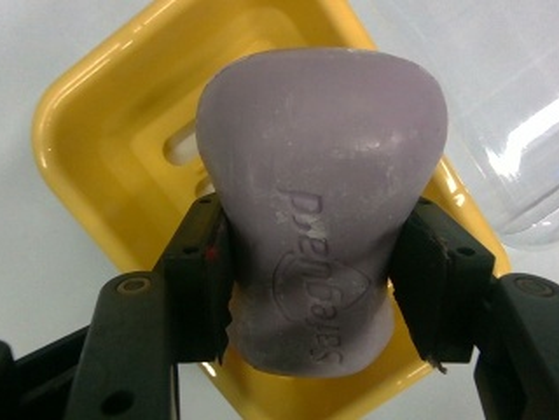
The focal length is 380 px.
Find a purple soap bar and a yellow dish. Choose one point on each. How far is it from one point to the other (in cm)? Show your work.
Purple soap bar: pixel (320, 119), depth ≈ 6.6 cm
Yellow dish: pixel (117, 107), depth ≈ 11.4 cm
Difference across the image ≈ 5.7 cm
Depth difference = 11.4 - 6.6 = 4.8 cm
Straight-line distance = sqrt(difference across the image^2 + depth difference^2) = sqrt(5.7^2 + 4.8^2) = 7.5 cm
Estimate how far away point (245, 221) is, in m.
0.075
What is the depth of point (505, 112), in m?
0.135
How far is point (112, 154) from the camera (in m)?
0.120
